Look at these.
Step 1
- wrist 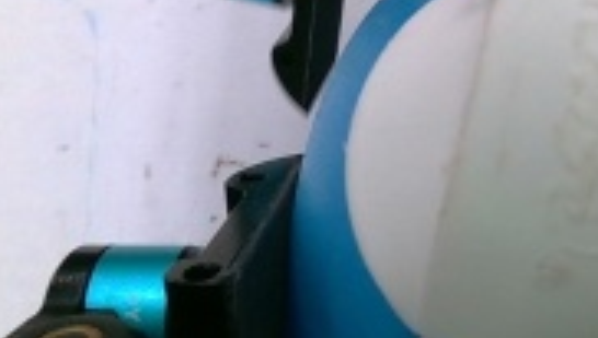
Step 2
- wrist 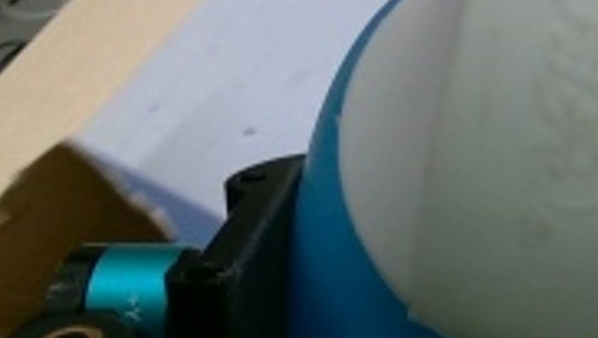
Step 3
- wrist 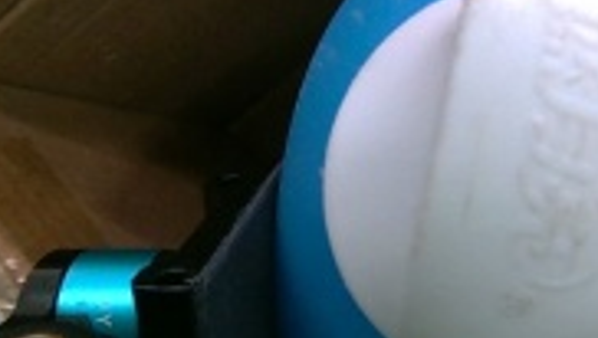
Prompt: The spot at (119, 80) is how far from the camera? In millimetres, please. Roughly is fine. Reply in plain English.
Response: Approximately 155 millimeters.

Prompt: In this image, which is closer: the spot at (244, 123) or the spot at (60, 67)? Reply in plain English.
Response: The spot at (60, 67) is nearer.

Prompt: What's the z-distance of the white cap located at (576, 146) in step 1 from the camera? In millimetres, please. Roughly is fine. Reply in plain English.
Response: Close to 58 millimeters.

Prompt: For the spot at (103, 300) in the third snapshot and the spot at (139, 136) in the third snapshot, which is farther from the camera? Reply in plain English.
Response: It would be the spot at (139, 136) in the third snapshot.

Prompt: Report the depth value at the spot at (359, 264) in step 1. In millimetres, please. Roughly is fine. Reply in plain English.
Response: 80 millimeters from the camera.

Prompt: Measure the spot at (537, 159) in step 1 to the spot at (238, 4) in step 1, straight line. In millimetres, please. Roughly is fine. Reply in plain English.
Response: They're about 288 millimeters apart.

